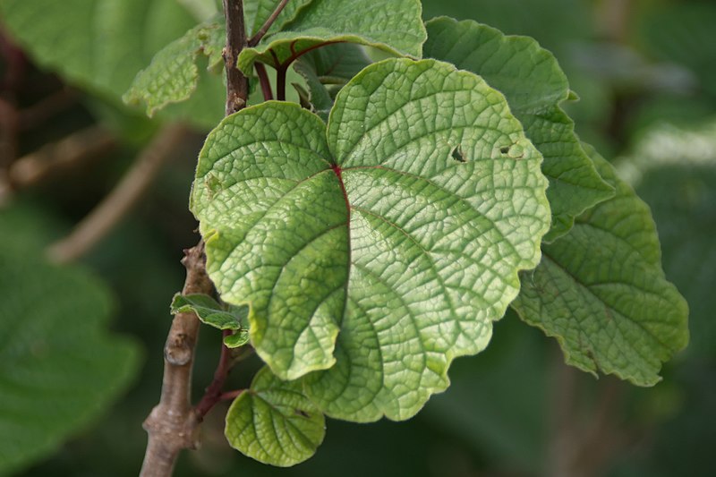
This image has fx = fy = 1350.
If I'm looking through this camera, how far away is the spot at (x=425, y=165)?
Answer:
43.5 cm
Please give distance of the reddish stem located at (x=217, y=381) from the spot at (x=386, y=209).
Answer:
8.3 cm
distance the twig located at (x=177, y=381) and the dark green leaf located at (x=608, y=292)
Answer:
15.6 cm
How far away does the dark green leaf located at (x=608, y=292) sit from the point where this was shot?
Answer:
48.5 cm
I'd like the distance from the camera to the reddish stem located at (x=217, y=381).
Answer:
45.1 cm
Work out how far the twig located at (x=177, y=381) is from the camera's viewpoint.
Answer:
45.0 cm
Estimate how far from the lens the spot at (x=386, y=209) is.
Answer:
42.9 cm
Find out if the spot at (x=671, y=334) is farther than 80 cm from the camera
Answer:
no
